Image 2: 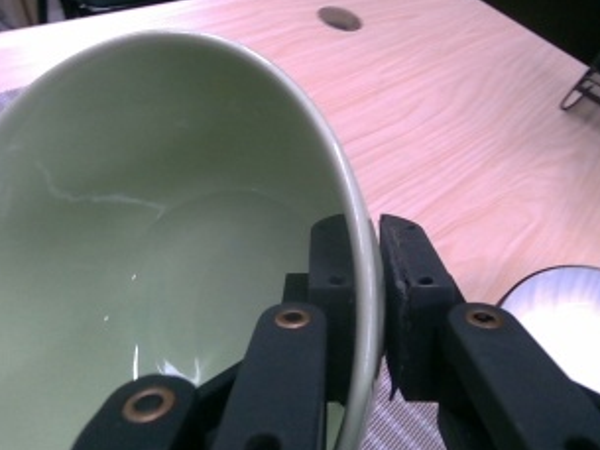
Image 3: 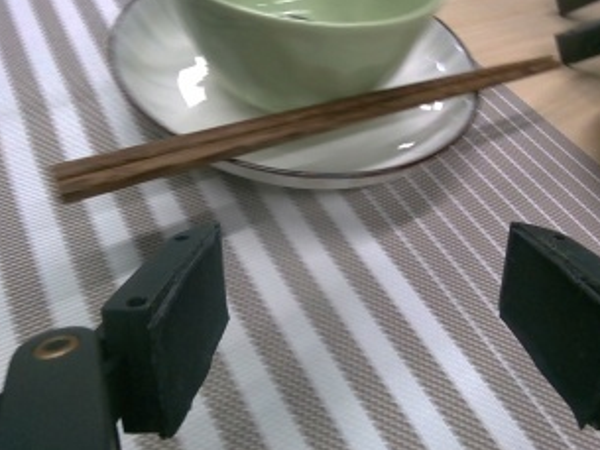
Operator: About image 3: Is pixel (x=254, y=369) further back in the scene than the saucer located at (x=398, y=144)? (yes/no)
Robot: no
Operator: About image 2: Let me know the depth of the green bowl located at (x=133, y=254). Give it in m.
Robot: 0.159 m
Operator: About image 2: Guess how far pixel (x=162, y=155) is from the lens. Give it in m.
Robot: 0.143 m
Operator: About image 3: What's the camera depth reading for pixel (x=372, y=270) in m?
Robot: 0.179 m
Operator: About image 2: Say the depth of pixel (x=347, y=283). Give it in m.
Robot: 0.076 m
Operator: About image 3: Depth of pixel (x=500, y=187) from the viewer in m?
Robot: 0.216 m
